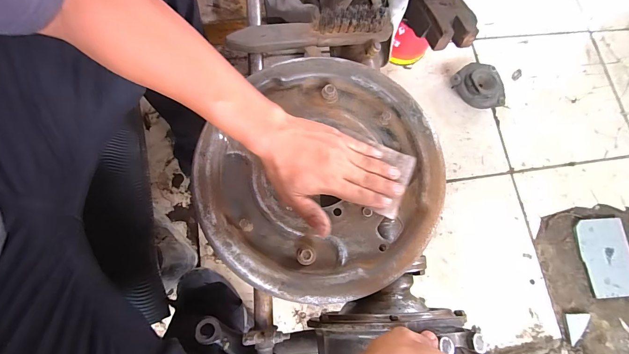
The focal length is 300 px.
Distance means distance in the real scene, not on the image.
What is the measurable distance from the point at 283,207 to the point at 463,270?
0.55 meters

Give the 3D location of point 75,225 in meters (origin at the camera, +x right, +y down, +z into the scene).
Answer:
(-0.275, 0.055, 0.348)

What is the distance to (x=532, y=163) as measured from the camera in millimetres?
788

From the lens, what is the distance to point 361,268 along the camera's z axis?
0.35 metres

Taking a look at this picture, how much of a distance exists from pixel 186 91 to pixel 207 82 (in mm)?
22

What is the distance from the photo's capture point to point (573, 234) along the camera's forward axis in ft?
2.45

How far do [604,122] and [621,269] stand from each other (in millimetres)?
379

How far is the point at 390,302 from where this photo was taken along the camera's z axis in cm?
37.0

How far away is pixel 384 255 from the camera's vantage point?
353mm

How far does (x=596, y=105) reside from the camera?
2.721 ft

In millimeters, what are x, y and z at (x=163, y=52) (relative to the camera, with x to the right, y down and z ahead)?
(-134, -110, 268)

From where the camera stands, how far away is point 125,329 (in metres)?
0.31

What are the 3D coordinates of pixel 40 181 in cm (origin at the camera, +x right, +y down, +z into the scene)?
(-28.2, 0.4, 31.0)

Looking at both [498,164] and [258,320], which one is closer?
[258,320]

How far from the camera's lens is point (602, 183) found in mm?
779

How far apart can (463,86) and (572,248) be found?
1.543ft

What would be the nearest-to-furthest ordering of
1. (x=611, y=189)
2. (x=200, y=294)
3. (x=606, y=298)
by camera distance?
(x=200, y=294) → (x=606, y=298) → (x=611, y=189)

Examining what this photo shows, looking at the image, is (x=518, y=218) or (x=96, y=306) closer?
(x=96, y=306)

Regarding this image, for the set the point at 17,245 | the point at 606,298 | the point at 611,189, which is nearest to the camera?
the point at 17,245

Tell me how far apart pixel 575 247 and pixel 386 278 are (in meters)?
0.68

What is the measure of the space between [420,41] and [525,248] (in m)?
0.56

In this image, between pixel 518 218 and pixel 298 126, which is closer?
pixel 298 126

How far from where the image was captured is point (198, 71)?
28.1 centimetres
